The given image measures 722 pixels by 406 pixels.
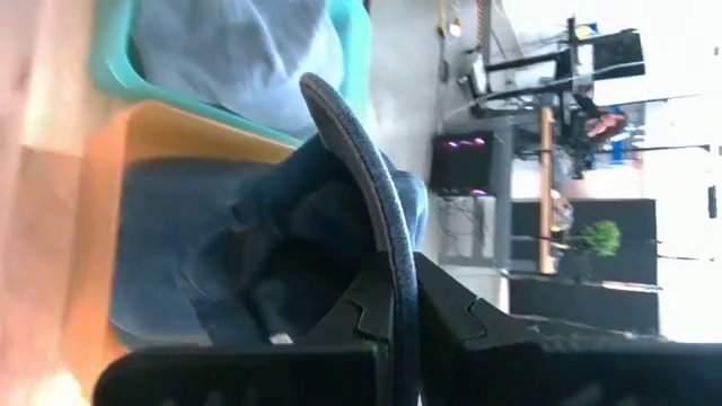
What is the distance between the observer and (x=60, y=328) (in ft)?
0.770

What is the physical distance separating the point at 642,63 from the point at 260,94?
138.64 inches

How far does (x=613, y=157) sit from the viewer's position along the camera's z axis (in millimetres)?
3657

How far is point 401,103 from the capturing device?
2.517 metres

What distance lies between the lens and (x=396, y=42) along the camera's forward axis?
2486mm

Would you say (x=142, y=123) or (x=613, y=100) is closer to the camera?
(x=142, y=123)

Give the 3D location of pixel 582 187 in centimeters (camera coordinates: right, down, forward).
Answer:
(223.1, -16.9, 379.0)

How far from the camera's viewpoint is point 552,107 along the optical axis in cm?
312.9

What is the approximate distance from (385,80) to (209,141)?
220.3 cm

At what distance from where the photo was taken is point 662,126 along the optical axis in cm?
348.9

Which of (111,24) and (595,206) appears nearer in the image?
(111,24)

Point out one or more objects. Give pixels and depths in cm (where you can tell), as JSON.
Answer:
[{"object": "crown", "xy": [271, 261]}, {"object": "orange bin", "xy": [112, 226], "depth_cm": 20.4}]

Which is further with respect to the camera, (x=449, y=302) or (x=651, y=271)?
(x=651, y=271)

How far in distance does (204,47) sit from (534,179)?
114.74 inches

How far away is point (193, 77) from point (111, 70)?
49mm

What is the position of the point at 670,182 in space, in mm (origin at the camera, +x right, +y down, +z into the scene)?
(2846, -206, 3411)

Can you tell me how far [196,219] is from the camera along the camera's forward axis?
0.835ft

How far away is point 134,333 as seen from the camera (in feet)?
0.828
